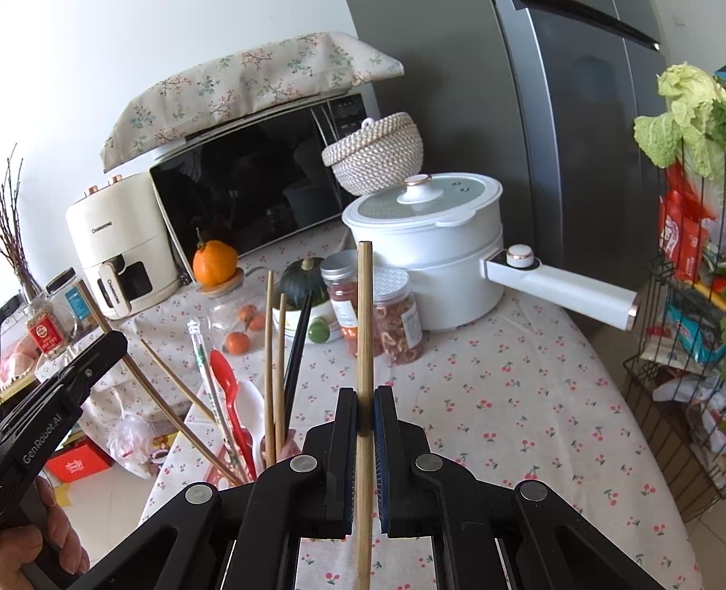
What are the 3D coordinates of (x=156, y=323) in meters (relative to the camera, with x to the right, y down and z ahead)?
(-0.468, 0.041, 0.651)

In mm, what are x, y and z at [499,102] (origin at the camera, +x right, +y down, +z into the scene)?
(254, -383, 515)

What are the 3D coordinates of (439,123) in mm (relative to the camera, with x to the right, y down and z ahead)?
(176, -429, 701)

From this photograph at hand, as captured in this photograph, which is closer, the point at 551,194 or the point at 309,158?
the point at 551,194

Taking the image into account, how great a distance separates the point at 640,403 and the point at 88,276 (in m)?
1.129

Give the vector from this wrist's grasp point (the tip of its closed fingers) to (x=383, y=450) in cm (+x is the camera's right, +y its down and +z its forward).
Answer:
(0.4, 0.4, -4.1)

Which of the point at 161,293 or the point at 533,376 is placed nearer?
the point at 533,376

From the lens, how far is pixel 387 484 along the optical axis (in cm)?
7.5

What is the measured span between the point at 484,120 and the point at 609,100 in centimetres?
31.3

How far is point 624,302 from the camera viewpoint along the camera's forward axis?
0.906 feet

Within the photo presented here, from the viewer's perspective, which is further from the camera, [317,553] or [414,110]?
[414,110]

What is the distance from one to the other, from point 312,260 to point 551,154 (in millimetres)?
455

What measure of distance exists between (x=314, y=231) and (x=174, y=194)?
1.037 ft

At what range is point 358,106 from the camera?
608 millimetres

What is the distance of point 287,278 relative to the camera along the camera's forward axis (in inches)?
21.17

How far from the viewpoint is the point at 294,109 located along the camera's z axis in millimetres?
566

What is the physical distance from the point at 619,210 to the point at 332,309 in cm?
71.7

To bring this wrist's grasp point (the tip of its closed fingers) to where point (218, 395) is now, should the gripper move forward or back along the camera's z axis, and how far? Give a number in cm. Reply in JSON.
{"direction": "forward", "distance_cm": 15.0}

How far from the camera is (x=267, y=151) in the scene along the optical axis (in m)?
0.587

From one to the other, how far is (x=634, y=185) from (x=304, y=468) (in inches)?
38.27

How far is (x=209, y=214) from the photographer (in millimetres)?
587

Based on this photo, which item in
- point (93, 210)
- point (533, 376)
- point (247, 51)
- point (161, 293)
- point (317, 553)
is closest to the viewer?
point (317, 553)

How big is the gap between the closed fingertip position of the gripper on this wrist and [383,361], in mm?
348

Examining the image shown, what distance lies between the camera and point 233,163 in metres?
0.568

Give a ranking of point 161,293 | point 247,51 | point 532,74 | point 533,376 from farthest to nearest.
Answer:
point 161,293, point 247,51, point 532,74, point 533,376

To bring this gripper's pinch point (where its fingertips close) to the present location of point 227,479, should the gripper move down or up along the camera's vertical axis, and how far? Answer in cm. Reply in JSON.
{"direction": "down", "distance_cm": 12.6}

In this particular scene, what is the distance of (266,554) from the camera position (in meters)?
0.051
